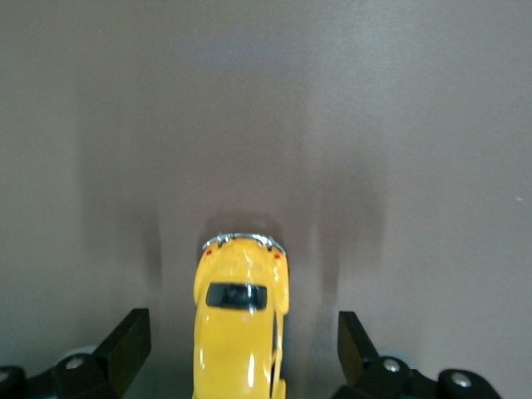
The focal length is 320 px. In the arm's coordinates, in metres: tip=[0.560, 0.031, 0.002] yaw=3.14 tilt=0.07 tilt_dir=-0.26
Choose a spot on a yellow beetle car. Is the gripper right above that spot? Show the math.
Yellow beetle car: pixel (238, 328)
Going straight down, the gripper lands at: (246, 317)
Offset right in the picture ≈ 0.000 m
Offset up in the picture ≈ 0.009 m, ignoring height (the point only appears below the landing spot because of the viewpoint)
Picture right, in the arm's axes = (cos(yaw), sin(yaw)) = (cos(3.14), sin(3.14)) = (-1.000, 0.002)
Picture up, in the arm's axes = (-sin(yaw), cos(yaw)) = (-0.002, -1.000)
Move = offset right × picture right + offset up × picture up = 0.000 × (-1.000, 0.002) + 0.009 × (-0.002, -1.000) = (0.000, -0.009) m
New position = tip + move = (0.560, 0.031) + (0.000, -0.009) = (0.560, 0.022) m
Distance to move = √(0.000² + (-0.009)²) = 0.009 m
Lined up (within 0.02 m)? 0.009 < 0.02, so yes
